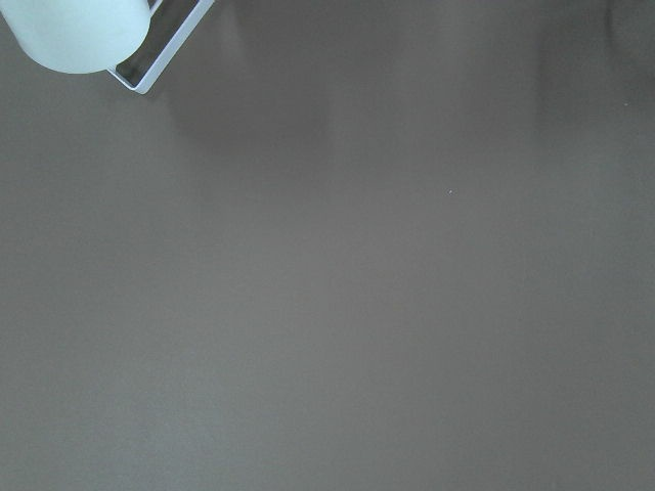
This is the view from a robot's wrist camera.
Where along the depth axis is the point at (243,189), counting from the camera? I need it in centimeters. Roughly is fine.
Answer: 36
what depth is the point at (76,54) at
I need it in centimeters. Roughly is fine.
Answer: 26
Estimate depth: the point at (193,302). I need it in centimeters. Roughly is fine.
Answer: 37
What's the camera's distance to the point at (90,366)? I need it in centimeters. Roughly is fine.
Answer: 38
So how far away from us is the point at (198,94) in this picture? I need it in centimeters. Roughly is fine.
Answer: 36
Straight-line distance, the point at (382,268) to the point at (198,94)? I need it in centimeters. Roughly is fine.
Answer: 19
